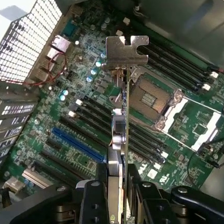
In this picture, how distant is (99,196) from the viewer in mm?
94

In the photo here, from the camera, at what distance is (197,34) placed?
255 millimetres

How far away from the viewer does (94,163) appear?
0.319 meters

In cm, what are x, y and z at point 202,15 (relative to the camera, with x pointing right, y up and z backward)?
(9.3, 10.0, -21.5)

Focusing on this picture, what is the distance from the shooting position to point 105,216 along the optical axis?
0.254 ft

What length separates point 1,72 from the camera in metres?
0.209

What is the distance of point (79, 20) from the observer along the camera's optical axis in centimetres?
30.5

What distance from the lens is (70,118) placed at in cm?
31.5

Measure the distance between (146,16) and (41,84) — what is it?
180 mm

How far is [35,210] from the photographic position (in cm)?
8.2

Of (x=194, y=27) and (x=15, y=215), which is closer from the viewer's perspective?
(x=15, y=215)

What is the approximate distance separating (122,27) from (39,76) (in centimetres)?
14.0

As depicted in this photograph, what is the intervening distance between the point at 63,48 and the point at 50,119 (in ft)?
0.361

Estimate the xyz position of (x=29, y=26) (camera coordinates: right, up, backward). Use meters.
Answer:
(-0.088, 0.092, -0.212)

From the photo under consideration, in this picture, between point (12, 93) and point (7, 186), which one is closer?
point (12, 93)

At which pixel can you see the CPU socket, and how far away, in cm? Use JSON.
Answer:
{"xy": [152, 98], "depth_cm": 31.2}

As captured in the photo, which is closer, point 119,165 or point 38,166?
point 119,165

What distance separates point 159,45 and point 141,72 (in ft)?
0.157
